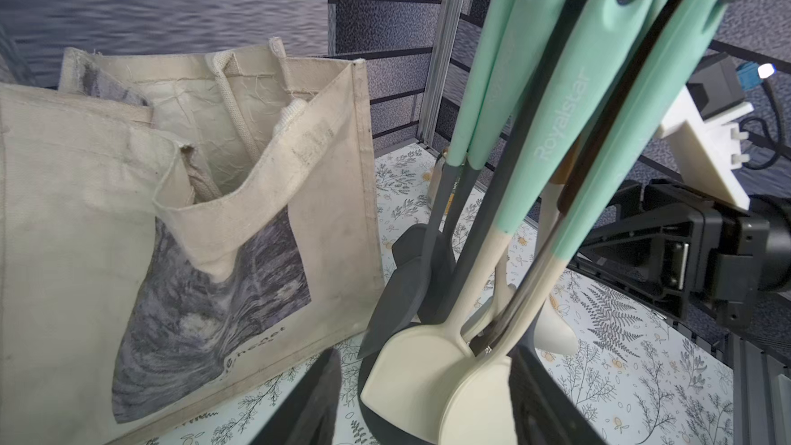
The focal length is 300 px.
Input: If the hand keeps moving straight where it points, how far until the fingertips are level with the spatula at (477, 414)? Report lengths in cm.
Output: 6.3 centimetres.
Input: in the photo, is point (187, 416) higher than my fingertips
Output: No.
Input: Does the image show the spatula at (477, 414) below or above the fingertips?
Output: Below.
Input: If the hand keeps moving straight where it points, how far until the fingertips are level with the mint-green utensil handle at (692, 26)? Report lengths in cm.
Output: 4.0 centimetres.
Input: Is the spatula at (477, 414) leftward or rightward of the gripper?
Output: Right.
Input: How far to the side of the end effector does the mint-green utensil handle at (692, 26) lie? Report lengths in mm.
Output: 82 millimetres right.
